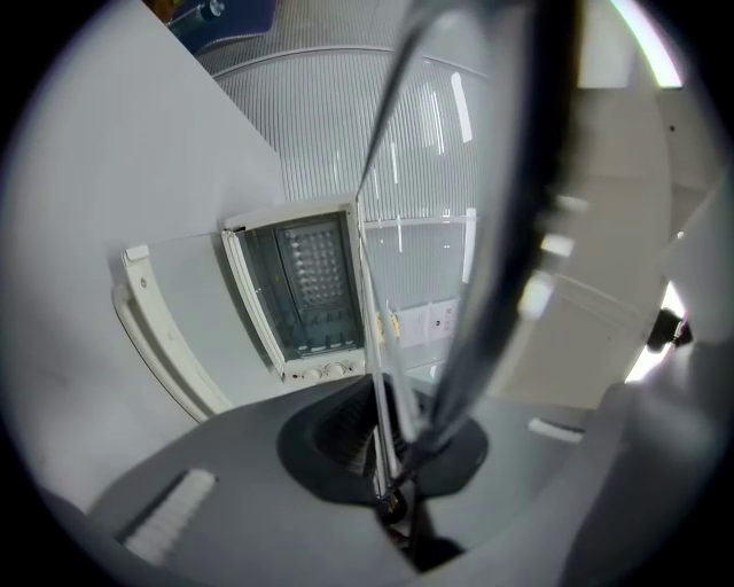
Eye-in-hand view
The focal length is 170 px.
<question>which is nearer, the oven at x=303, y=294 or point x=263, y=213
Tell me briefly.</question>
<answer>Point x=263, y=213 is closer to the camera.</answer>
<question>What is the direct line distance between point x=275, y=142 and the oven at x=303, y=294? Tell me briefly.</question>
<answer>Estimated: 74.2 centimetres.</answer>
<question>Tell me the distance between point x=263, y=213 and the rack at x=315, y=266. Tell me briefly.</question>
<answer>I get 29.5 centimetres.</answer>
